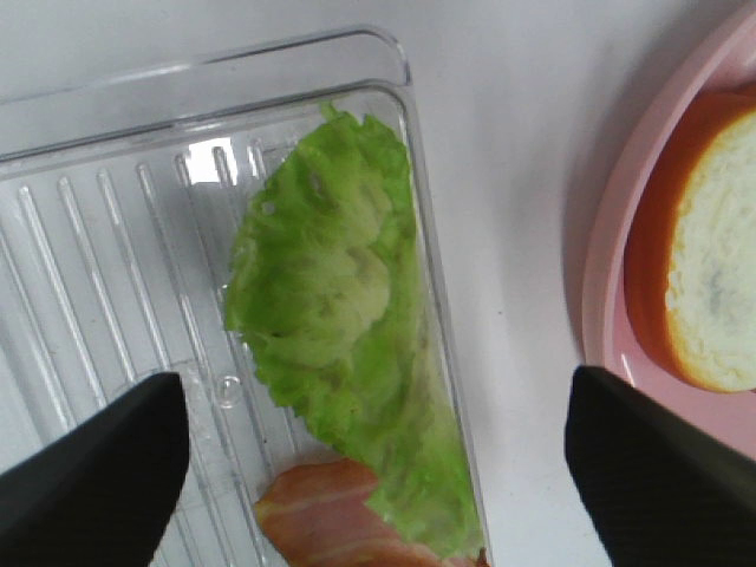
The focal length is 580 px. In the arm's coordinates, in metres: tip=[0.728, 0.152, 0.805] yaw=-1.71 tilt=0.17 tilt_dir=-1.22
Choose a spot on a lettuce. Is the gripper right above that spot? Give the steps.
Lettuce: pixel (326, 306)
Where the gripper would land: (344, 309)
Error right in the picture ≈ -0.005 m
Error up in the picture ≈ 0.000 m
Picture right, in the arm's axes = (cos(yaw), sin(yaw)) = (cos(-1.71), sin(-1.71)) = (-0.139, -0.990)
Picture up, in the arm's axes = (-sin(yaw), cos(yaw)) = (0.990, -0.139)
Move = error right · picture right + error up · picture up = -0.005 · (-0.139, -0.990) + 0.000 · (0.990, -0.139) = (0.001, 0.005) m
Goal = tip + move = (0.728, 0.152) + (0.001, 0.005) = (0.729, 0.157) m
Distance to move = √(0.001² + 0.005²) = 0.005 m
Lined up (within 0.02 m)? 0.005 < 0.02, so yes
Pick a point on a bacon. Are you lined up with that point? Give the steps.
Bacon: pixel (313, 514)
Where the gripper would land: (344, 309)
Error right in the picture ≈ -0.009 m
Error up in the picture ≈ -0.075 m
Picture right, in the arm's axes = (cos(yaw), sin(yaw)) = (cos(-1.71), sin(-1.71)) = (-0.139, -0.990)
Picture up, in the arm's axes = (-sin(yaw), cos(yaw)) = (0.990, -0.139)
Move = error right · picture right + error up · picture up = -0.009 · (-0.139, -0.990) + (-0.075) · (0.990, -0.139) = (-0.073, 0.019) m
Goal = tip + move = (0.728, 0.152) + (-0.073, 0.019) = (0.655, 0.171) m
Distance to move = √((-0.073)² + 0.019²) = 0.075 m
Lined up (within 0.02 m)? 0.075 ≥ 0.02, so no
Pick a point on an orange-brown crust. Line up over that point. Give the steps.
Orange-brown crust: pixel (712, 111)
Where the gripper would land: (344, 309)
Error right in the picture ≈ 0.107 m
Error up in the picture ≈ 0.059 m
Picture right, in the arm's axes = (cos(yaw), sin(yaw)) = (cos(-1.71), sin(-1.71)) = (-0.139, -0.990)
Picture up, in the arm's axes = (-sin(yaw), cos(yaw)) = (0.990, -0.139)
Move = error right · picture right + error up · picture up = 0.107 · (-0.139, -0.990) + 0.059 · (0.990, -0.139) = (0.044, -0.114) m
Goal = tip + move = (0.728, 0.152) + (0.044, -0.114) = (0.772, 0.038) m
Distance to move = √(0.044² + (-0.114)²) = 0.122 m
Already lined up (within 0.02 m)? 0.122 ≥ 0.02, so no
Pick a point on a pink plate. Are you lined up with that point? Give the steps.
Pink plate: pixel (723, 64)
Where the gripper would land: (344, 309)
Error right in the picture ≈ 0.111 m
Error up in the picture ≈ 0.073 m
Picture right, in the arm's axes = (cos(yaw), sin(yaw)) = (cos(-1.71), sin(-1.71)) = (-0.139, -0.990)
Picture up, in the arm's axes = (-sin(yaw), cos(yaw)) = (0.990, -0.139)
Move = error right · picture right + error up · picture up = 0.111 · (-0.139, -0.990) + 0.073 · (0.990, -0.139) = (0.057, -0.120) m
Goal = tip + move = (0.728, 0.152) + (0.057, -0.120) = (0.785, 0.032) m
Distance to move = √(0.057² + (-0.120)²) = 0.133 m
Lined up (within 0.02 m)? 0.133 ≥ 0.02, so no
